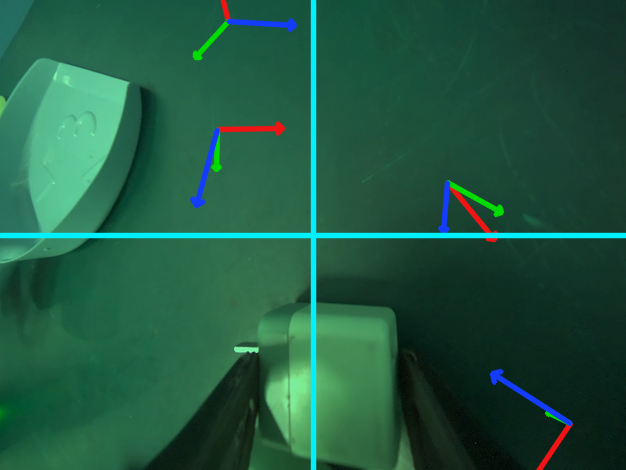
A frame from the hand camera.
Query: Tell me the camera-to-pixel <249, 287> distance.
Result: 0.128 m.
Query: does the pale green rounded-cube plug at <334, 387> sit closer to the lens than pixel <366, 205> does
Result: Yep.
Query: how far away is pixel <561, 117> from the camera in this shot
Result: 0.084 m.
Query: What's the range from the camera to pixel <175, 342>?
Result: 0.144 m.
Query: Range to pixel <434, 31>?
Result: 0.103 m.
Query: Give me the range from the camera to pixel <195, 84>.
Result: 0.156 m.
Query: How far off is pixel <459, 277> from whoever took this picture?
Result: 0.093 m.
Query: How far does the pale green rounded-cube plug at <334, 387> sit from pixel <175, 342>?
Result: 0.102 m.
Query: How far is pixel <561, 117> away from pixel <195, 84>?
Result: 0.175 m.
